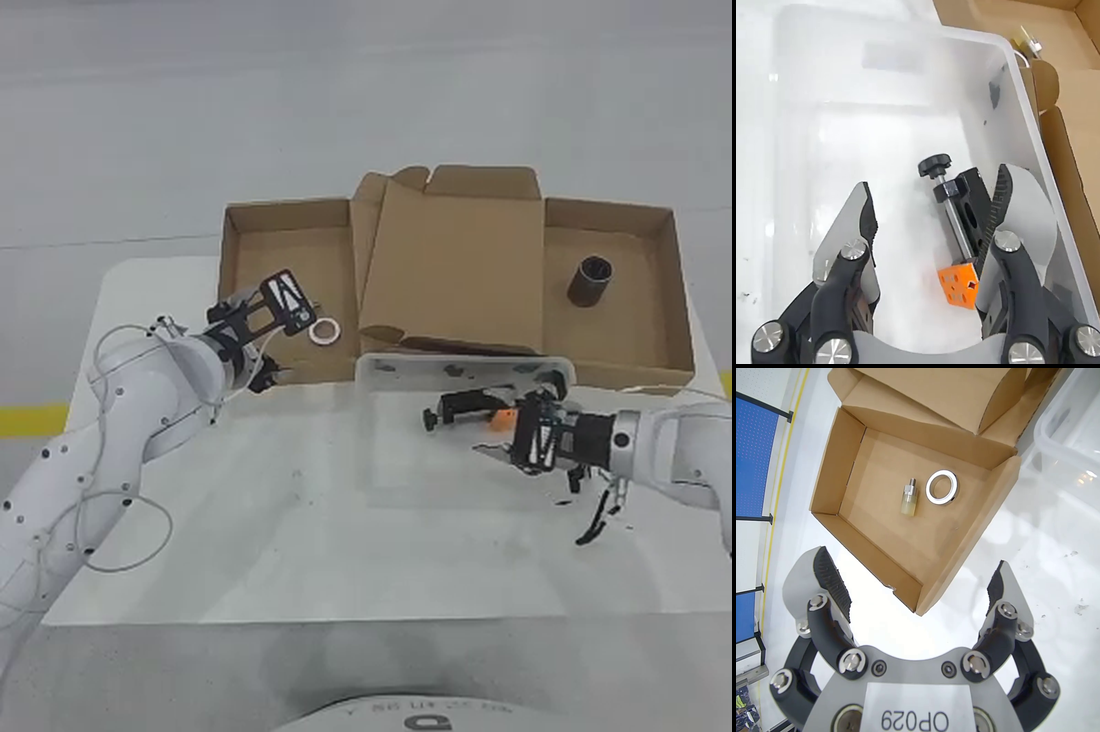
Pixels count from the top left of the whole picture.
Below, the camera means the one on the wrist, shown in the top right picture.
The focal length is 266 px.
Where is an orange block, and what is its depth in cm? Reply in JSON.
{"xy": [959, 286], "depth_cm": 21.3}
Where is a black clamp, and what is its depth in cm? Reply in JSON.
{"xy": [970, 206], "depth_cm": 23.6}
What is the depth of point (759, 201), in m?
0.223
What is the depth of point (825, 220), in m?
0.234
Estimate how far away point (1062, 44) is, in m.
0.451
